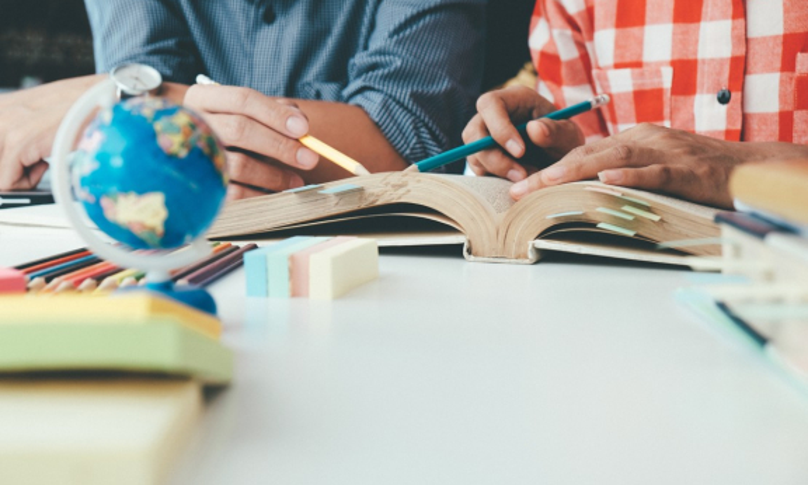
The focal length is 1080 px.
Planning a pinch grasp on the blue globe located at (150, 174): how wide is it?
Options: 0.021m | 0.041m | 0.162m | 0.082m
0.082m
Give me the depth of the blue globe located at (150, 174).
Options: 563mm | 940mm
563mm
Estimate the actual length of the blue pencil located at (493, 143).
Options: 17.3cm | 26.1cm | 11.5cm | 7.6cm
17.3cm
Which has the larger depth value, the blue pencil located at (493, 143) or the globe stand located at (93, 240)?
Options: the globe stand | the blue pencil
the blue pencil
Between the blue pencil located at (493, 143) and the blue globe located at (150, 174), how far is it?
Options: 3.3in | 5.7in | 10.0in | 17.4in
17.4in
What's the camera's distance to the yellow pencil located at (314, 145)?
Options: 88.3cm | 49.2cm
88.3cm
